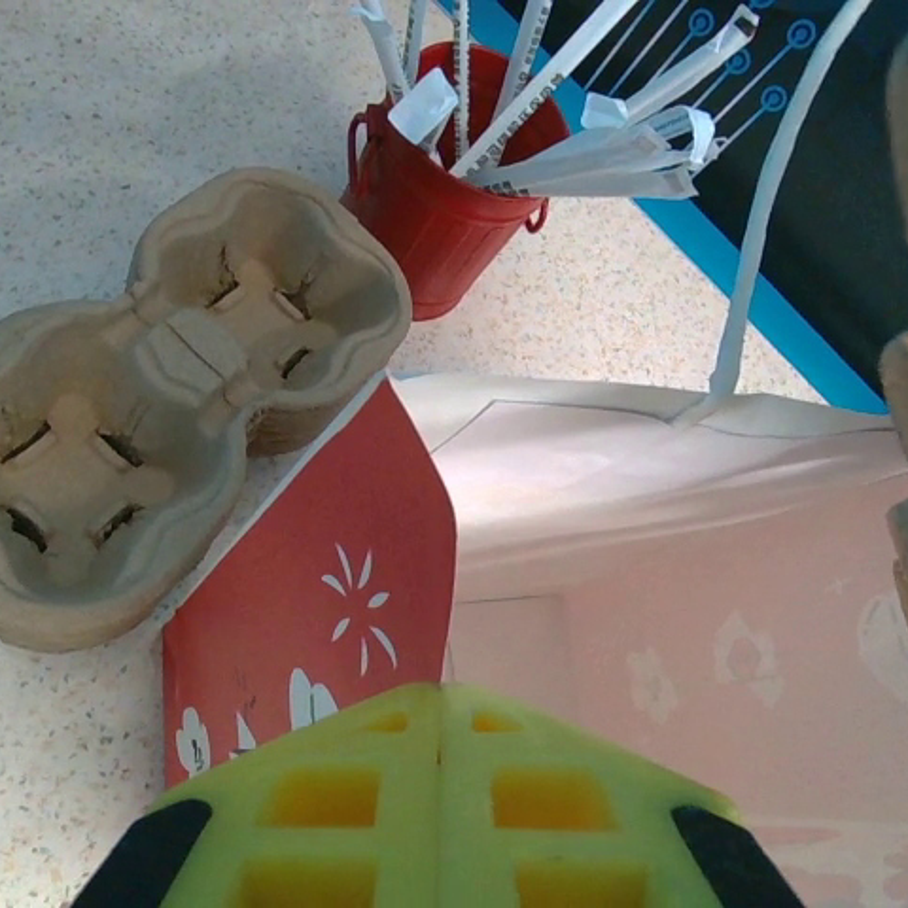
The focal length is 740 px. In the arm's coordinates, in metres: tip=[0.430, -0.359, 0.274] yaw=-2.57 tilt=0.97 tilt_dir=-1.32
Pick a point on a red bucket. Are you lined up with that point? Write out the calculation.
Red bucket: at (439, 226)
Where the gripper would land, going straight down: (192, 763)
Offset right in the picture ≈ 0.072 m
Offset up in the picture ≈ 0.238 m
Picture right, in the arm's axes = (cos(yaw), sin(yaw)) = (cos(-2.57), sin(-2.57)) = (-0.841, -0.541)
Picture up, in the arm's axes = (-sin(yaw), cos(yaw)) = (0.541, -0.841)
Move = offset right × picture right + offset up × picture up = 0.072 × (-0.841, -0.541) + 0.238 × (0.541, -0.841) = (0.068, -0.239) m
Goal = tip + move = (0.430, -0.359) + (0.068, -0.239) = (0.498, -0.598) m
Distance to move = √(0.068² + (-0.239)²) = 0.248 m
Lined up (within 0.02 m)? 0.248 ≥ 0.02, so no
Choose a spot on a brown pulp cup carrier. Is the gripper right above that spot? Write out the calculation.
Brown pulp cup carrier: at (53, 468)
Where the gripper would land, going straight down: (192, 763)
Offset right in the picture ≈ -0.071 m
Offset up in the picture ≈ 0.100 m
Picture right, in the arm's axes = (cos(yaw), sin(yaw)) = (cos(-2.57), sin(-2.57)) = (-0.841, -0.541)
Picture up, in the arm's axes = (-sin(yaw), cos(yaw)) = (0.541, -0.841)
Move = offset right × picture right + offset up × picture up = -0.071 × (-0.841, -0.541) + 0.100 × (0.541, -0.841) = (0.114, -0.046) m
Goal = tip + move = (0.430, -0.359) + (0.114, -0.046) = (0.544, -0.405) m
Distance to move = √(0.114² + (-0.046)²) = 0.123 m
Lined up (within 0.02 m)? 0.123 ≥ 0.02, so no
